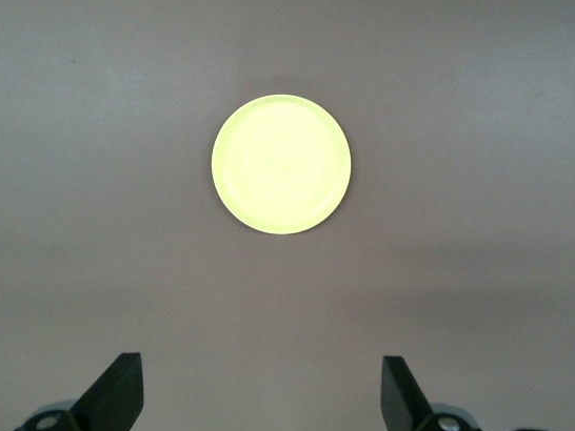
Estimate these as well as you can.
[request] What depth would a depth sensor at the camera report for the spot at x=527, y=323? Round it.
[reply] 22in.
[request] What's the camera's distance to the spot at x=219, y=52? Round it.
[reply] 21in.
[request] does the spot at x=152, y=9 exceed 10in in distance from the camera
Yes or no?
[reply] Yes.
[request] depth from camera for the spot at x=52, y=161
Round it.
[reply] 22in.
[request] Not the pixel distance, the real one: how far is the spot at x=320, y=349 from the spot at x=527, y=323? Round it.
[reply] 12in.
